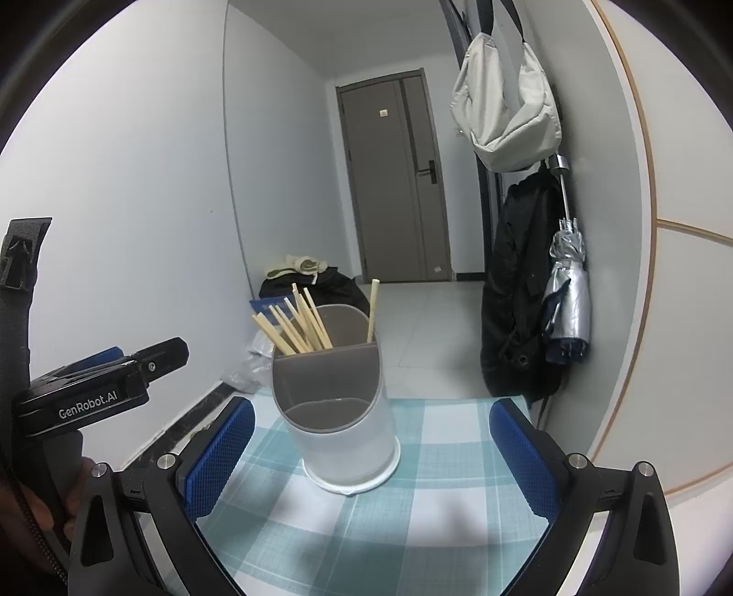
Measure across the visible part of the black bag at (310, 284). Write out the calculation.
True size ≈ 47.6 cm
Edges: (273, 279), (362, 293)
Size in pixels = √((362 - 273)² + (293 - 279)²) = 90 px
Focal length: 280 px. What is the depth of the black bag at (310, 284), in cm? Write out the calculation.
Depth = focal length × true size / size in pixels = 280 × 47.6 / 90 = 148.1 cm
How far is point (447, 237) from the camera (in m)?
2.38
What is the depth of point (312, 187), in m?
1.97
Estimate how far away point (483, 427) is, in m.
0.32
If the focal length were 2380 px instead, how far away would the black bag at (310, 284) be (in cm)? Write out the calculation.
Depth = focal length × true size / size in pixels = 2380 × 47.6 / 90 = 1258.8 cm
